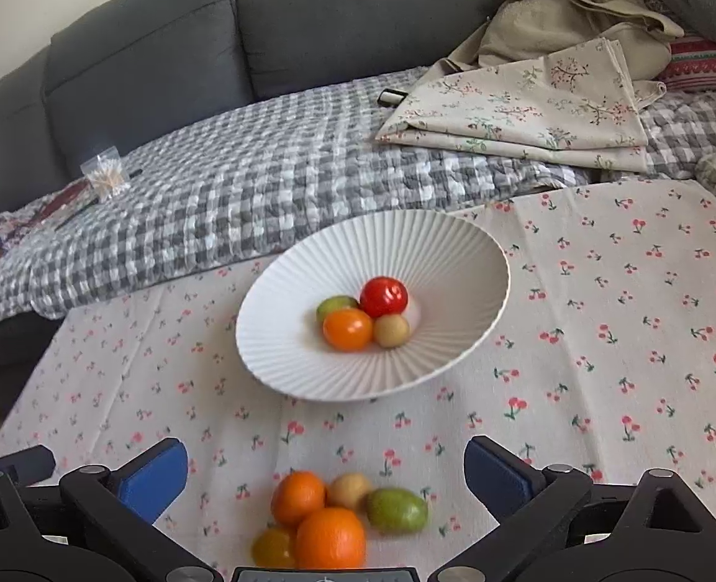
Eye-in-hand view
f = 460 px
* **depth of the green fruit at (398, 511):** 0.225 meters
* **pixel (390, 50) z-depth:** 0.799 meters
* **pixel (40, 151) range from camera:** 1.020 meters
* **distance from camera to pixel (673, 362):** 0.258 meters
